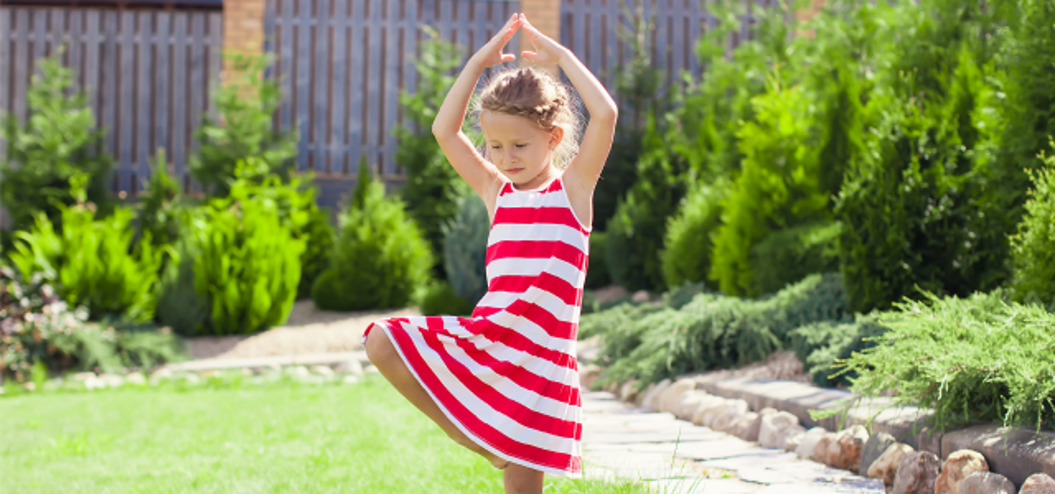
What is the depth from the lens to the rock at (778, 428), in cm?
338.3
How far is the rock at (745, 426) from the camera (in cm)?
357.2
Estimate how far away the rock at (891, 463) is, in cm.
261.8
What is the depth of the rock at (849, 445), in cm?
287.5
